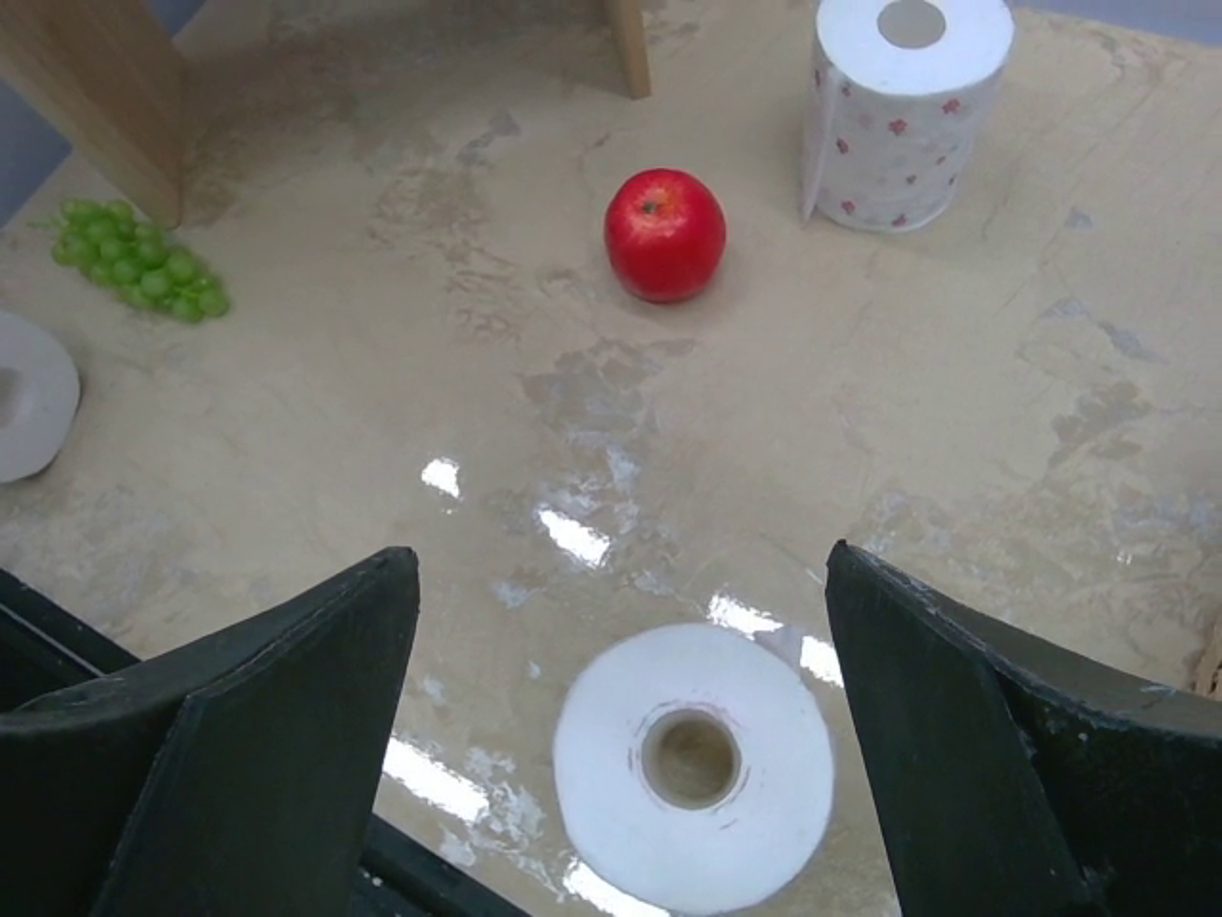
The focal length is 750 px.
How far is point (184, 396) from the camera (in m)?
0.527
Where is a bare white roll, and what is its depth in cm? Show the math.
Position in the image: (718, 849)
Opposite edges: (558, 796), (830, 742)
Apparent span = sqrt((830 - 558)^2 + (796 - 742)^2) = 277 px
Physical span ≈ 10.8 cm
Distance = focal length * physical span / apparent span = 750 * 10.8 / 277 = 29.2 cm
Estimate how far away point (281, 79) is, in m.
0.634
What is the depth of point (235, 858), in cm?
8.0
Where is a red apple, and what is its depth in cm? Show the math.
Position in the image: (663, 228)
Opposite edges: (664, 169), (664, 302)
Apparent span = 302 - 169 = 133 px
Physical span ≈ 8.0 cm
Distance = focal length * physical span / apparent span = 750 * 8.0 / 133 = 45.1 cm
